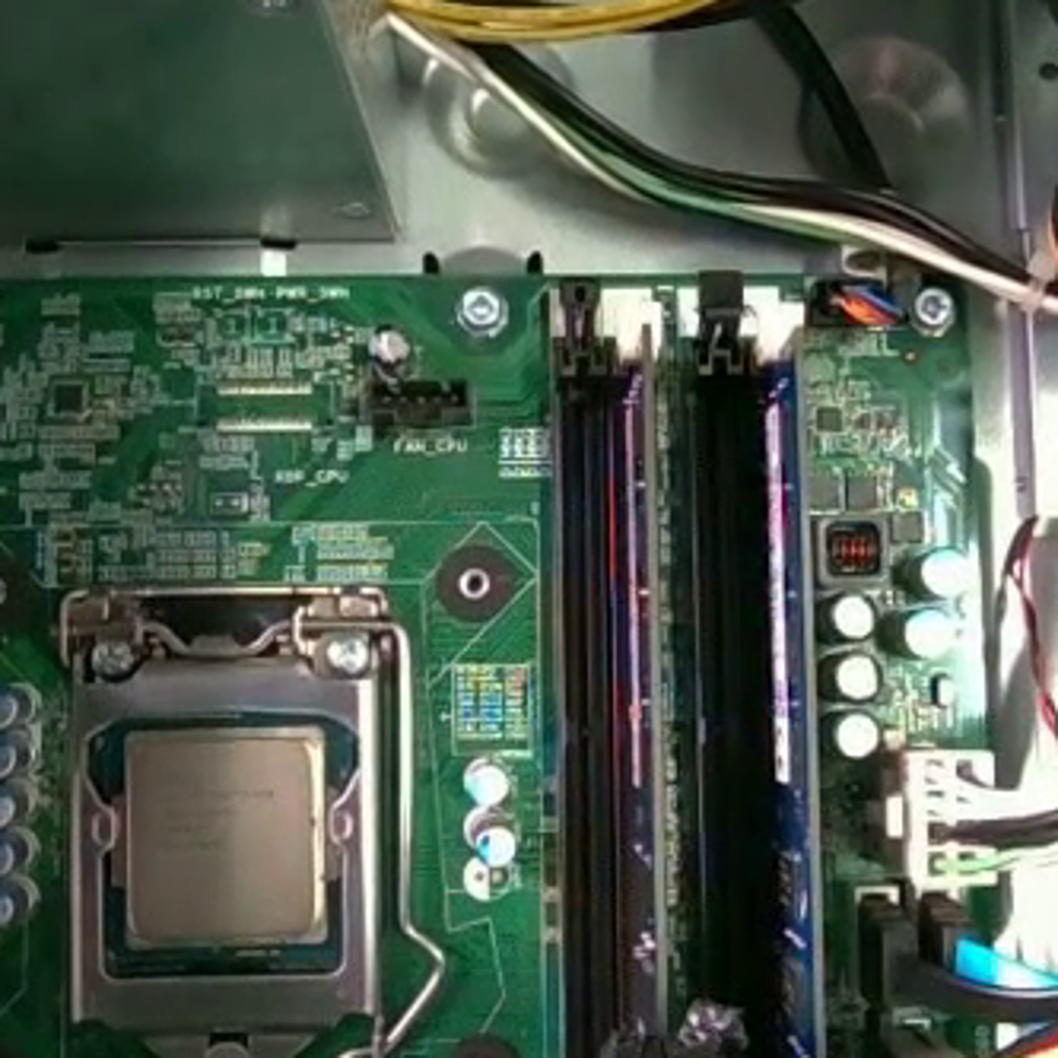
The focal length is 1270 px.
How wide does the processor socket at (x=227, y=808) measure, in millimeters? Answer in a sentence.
To fit around the processor socket at (x=227, y=808), the fingers should spread 29 mm.

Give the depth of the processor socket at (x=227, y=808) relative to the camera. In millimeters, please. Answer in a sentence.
From the lens, the processor socket at (x=227, y=808) is about 189 mm away.

